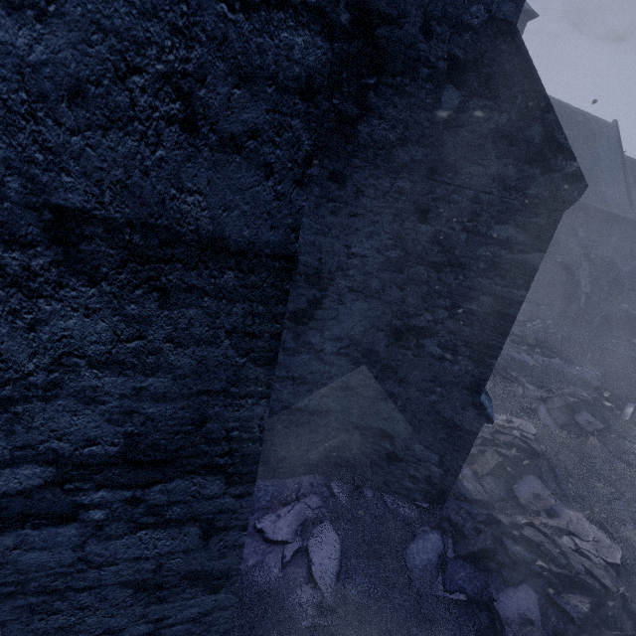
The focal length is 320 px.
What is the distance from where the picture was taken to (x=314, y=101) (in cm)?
93

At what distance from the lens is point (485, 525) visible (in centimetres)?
447

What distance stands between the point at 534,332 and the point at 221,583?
18.1 meters

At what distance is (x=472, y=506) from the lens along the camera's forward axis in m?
4.92

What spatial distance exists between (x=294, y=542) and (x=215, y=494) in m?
3.42

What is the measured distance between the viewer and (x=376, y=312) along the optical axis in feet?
13.9

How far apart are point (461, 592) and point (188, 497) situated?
4043 millimetres

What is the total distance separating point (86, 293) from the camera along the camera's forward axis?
3.25 feet

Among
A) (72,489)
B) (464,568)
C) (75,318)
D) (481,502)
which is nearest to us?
(75,318)

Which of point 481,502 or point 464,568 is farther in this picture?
point 481,502

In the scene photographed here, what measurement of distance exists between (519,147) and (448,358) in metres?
2.43

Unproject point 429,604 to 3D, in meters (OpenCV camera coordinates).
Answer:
(1.28, 3.29, 3.65)

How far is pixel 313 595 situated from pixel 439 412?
2.64 meters

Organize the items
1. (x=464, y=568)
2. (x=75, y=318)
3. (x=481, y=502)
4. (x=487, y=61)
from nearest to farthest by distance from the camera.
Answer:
(x=75, y=318) < (x=487, y=61) < (x=464, y=568) < (x=481, y=502)

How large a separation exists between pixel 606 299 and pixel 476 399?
2078 centimetres

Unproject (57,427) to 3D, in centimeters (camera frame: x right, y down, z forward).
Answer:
(-95, 40, 116)

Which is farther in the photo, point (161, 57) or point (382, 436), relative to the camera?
point (382, 436)

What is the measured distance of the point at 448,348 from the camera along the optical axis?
4.06 m

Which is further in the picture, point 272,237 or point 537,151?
point 537,151

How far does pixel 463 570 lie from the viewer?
3.95 metres

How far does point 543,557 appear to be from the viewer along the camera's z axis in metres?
4.20

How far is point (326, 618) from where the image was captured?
3.48m

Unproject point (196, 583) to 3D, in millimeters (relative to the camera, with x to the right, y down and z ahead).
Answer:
(-676, 1477, 1767)
